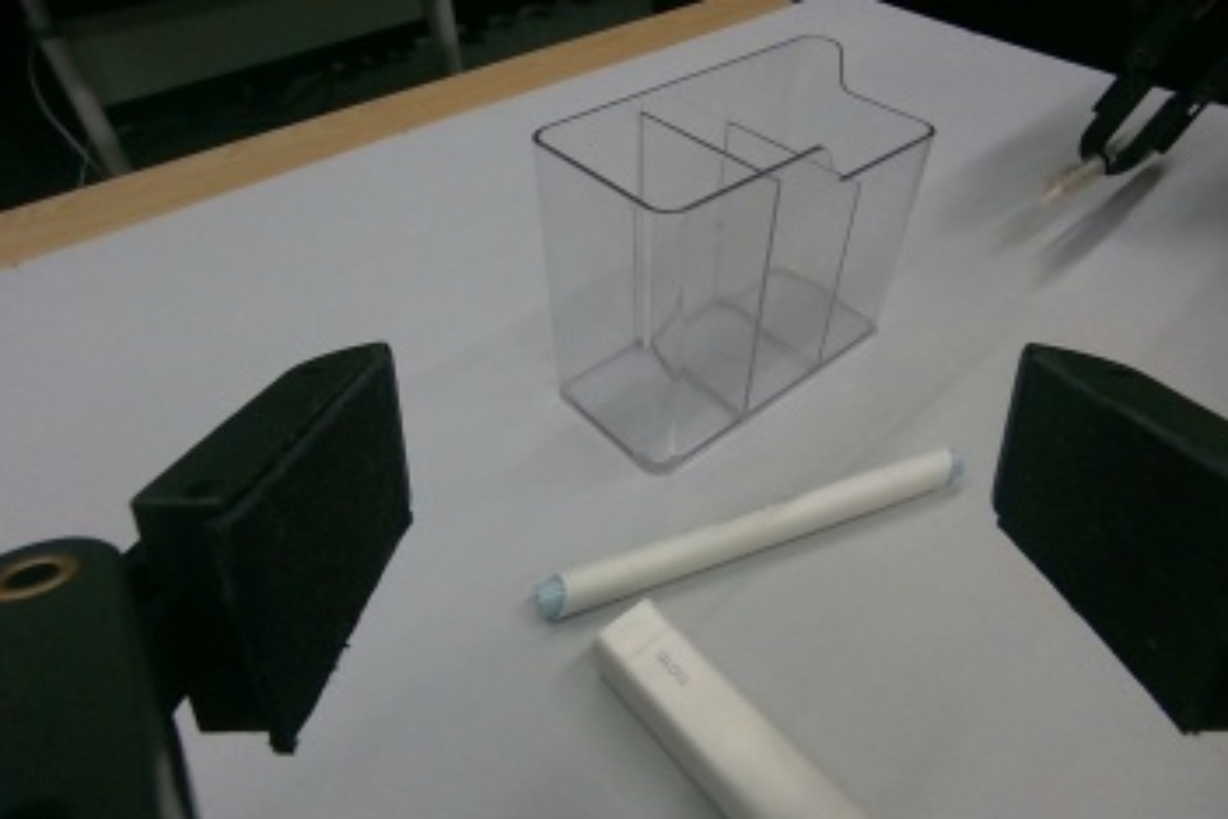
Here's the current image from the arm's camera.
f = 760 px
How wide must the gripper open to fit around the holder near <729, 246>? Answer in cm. 13.3 cm
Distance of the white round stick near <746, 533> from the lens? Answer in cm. 23.5 cm
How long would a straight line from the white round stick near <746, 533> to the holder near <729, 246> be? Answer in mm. 87 mm
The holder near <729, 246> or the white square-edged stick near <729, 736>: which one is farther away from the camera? the holder
